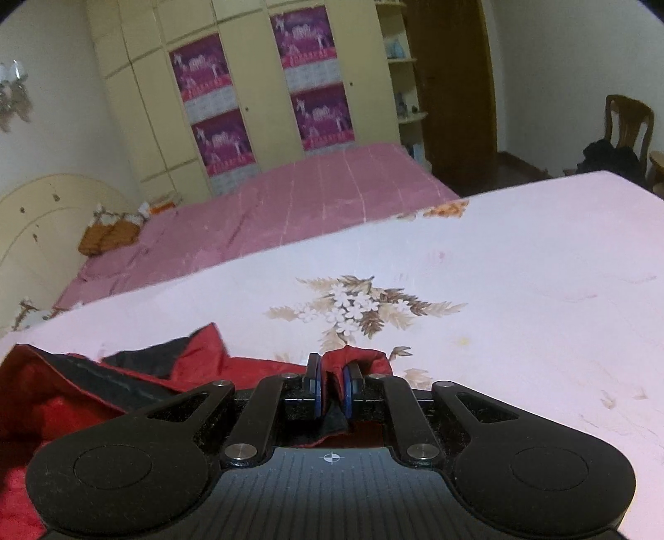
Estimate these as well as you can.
How far is the spot at x=88, y=245 from where the picture was taken? In m, please.
1.31
How far away from the viewer does the brown door at pixel x=451, y=84 sit? In m, please.
2.19
What's the distance to the spot at x=269, y=166 from the camera position? In m, please.
2.12
Answer this for the image: the spot at x=150, y=144 closer to the camera than the spot at x=535, y=164? (yes/no)
yes
